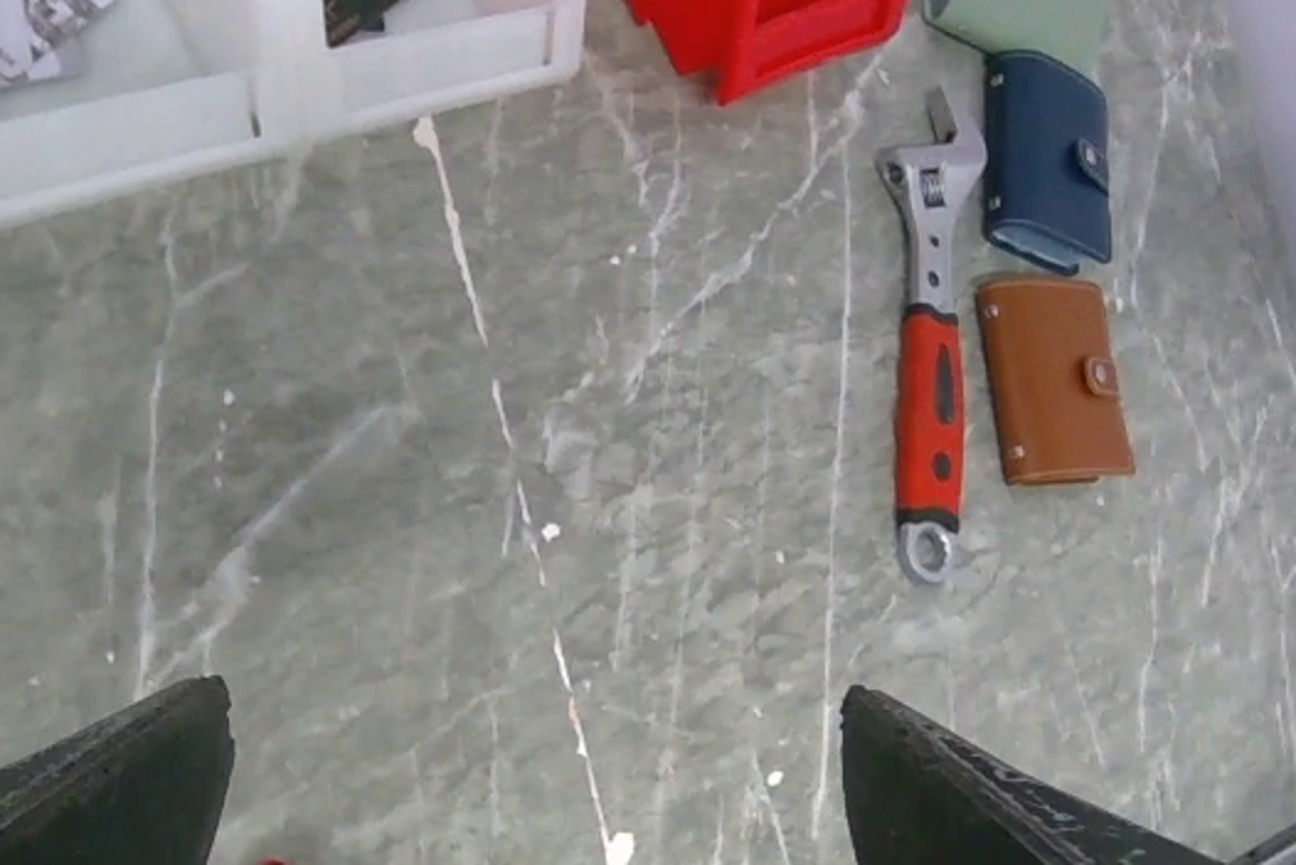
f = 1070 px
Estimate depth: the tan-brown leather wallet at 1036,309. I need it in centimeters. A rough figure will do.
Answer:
54 centimeters
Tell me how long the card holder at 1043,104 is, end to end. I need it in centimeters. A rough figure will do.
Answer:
11 centimeters
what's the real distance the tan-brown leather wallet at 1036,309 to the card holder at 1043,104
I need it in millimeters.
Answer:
116 millimeters
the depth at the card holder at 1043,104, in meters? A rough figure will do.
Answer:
0.56 meters
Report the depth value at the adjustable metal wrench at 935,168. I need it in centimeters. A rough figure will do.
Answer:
53 centimeters
